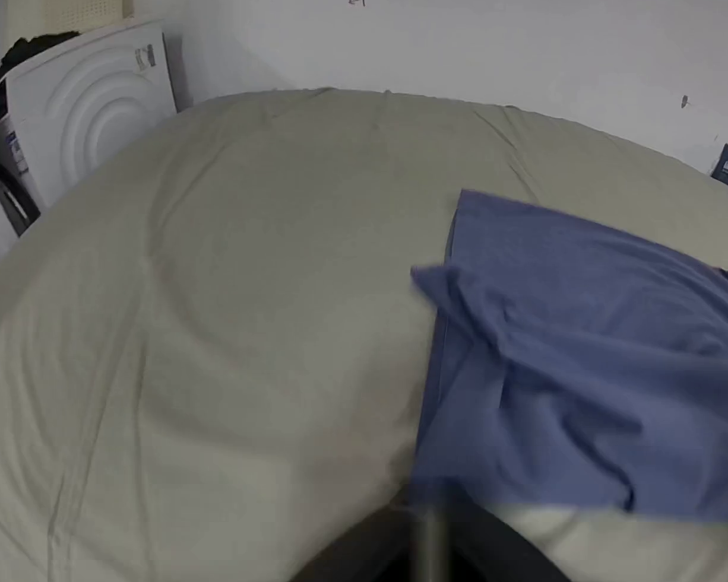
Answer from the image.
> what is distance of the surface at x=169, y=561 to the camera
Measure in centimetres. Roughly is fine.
13 centimetres
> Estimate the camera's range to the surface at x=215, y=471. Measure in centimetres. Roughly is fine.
17 centimetres
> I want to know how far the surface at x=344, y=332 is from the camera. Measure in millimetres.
233 millimetres
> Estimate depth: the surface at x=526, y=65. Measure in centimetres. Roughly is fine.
74 centimetres
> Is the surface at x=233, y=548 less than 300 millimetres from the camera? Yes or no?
yes
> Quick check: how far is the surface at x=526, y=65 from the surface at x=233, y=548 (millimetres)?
1108 millimetres
